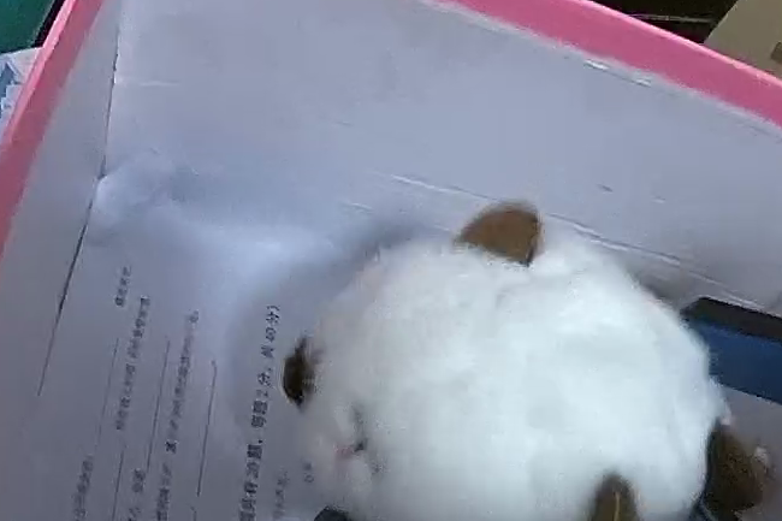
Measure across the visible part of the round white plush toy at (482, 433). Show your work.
True size ≈ 6.4 cm
Edges: (343, 513), (684, 318)
Size in pixels = √((684 - 343)² + (513 - 318)²) = 393 px
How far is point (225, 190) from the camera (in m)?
0.218
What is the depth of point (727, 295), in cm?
24.8
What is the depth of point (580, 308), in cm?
13.6
